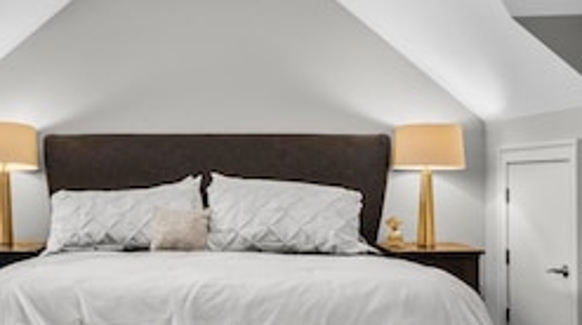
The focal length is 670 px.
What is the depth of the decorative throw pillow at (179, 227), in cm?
337.5
